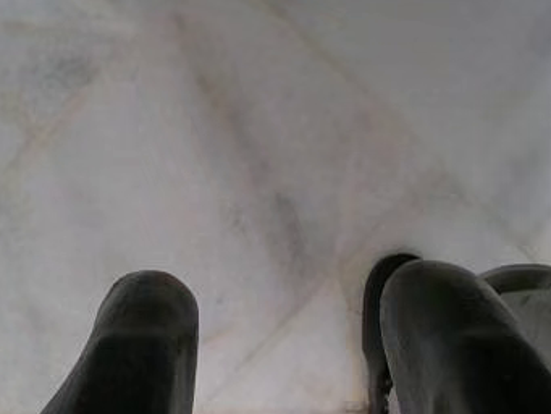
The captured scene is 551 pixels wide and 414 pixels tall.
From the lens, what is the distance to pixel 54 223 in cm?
63.5

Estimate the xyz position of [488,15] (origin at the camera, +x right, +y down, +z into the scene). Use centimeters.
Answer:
(19.4, -17.4, 62.7)

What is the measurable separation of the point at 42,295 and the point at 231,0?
336mm

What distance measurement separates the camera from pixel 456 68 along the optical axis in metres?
0.626

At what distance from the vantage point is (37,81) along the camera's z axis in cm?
64.1

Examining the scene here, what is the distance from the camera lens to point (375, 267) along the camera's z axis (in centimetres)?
62.1

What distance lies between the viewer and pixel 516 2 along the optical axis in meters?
0.627

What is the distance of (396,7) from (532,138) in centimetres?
17.3

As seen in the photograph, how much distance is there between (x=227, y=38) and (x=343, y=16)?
0.360 ft

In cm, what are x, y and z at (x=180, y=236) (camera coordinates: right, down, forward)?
(-9.2, 2.9, 62.9)

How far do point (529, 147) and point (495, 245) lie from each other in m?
0.094

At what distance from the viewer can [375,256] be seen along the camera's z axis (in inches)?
24.42

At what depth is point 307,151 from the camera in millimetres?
627

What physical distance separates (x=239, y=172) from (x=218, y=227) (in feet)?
0.183

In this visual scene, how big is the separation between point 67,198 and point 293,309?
9.62 inches

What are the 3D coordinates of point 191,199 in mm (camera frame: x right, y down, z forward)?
(-81, -7, 630)

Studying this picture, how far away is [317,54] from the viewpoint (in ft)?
2.066

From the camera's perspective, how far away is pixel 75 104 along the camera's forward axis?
638mm
